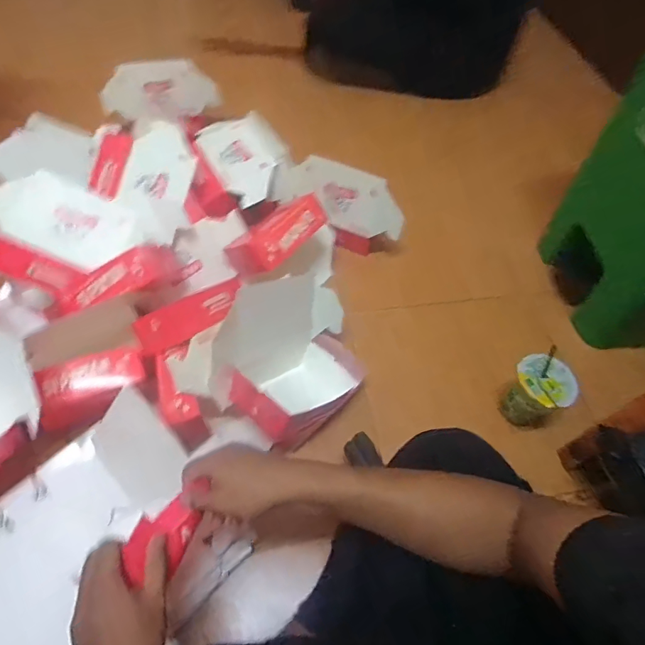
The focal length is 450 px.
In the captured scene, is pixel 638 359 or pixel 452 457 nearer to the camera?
pixel 452 457

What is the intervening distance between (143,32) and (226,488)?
1444mm

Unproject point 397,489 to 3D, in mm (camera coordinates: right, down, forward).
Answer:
(72, 161, 433)

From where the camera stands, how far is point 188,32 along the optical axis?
1.383 meters

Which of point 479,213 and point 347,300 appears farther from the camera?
point 479,213

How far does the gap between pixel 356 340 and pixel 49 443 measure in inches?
20.79

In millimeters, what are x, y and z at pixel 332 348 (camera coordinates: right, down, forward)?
(16, 46, 791)

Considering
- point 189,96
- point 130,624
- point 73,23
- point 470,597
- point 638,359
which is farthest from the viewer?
point 73,23

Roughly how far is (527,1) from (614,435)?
3.709 feet

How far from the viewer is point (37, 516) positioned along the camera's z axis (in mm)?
637

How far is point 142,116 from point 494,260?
0.925m

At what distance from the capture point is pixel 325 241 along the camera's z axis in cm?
94.9

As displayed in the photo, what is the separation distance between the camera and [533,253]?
105.6cm

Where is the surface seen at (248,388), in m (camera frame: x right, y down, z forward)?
(-0.108, 0.097, 0.654)

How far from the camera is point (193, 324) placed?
0.687 meters

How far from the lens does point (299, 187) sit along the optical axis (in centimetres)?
97.4

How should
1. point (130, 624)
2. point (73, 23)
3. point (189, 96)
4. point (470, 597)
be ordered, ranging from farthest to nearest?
point (73, 23)
point (189, 96)
point (470, 597)
point (130, 624)

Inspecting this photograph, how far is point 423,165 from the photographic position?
1462 millimetres

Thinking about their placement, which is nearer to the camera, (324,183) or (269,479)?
(269,479)

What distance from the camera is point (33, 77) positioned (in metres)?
1.291

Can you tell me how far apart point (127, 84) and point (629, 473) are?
1.243 metres

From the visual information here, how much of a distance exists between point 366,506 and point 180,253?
59.7cm

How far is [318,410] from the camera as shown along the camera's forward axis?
0.770 meters
